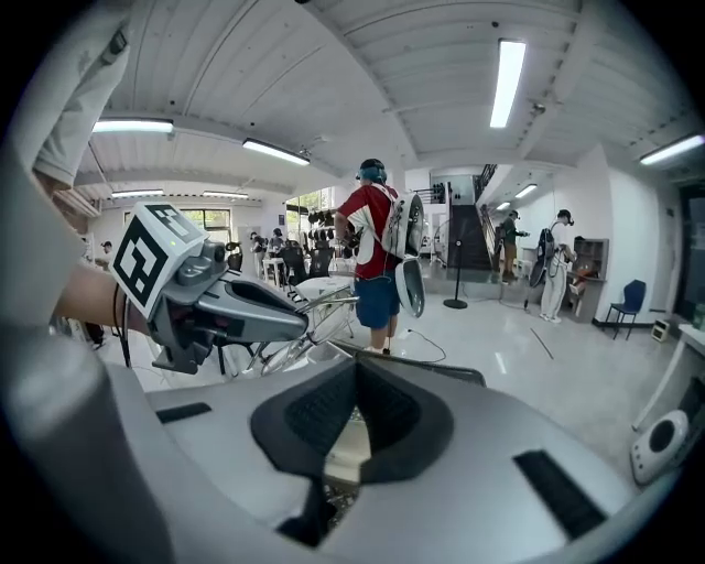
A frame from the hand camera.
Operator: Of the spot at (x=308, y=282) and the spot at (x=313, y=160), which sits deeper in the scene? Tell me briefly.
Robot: the spot at (x=313, y=160)
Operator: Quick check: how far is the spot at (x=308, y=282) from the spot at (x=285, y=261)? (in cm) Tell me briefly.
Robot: Approximately 153 centimeters.
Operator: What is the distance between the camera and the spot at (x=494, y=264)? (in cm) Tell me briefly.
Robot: Close to 400 centimeters.
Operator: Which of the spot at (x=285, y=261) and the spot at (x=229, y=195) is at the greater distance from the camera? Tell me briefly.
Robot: Looks like the spot at (x=229, y=195).
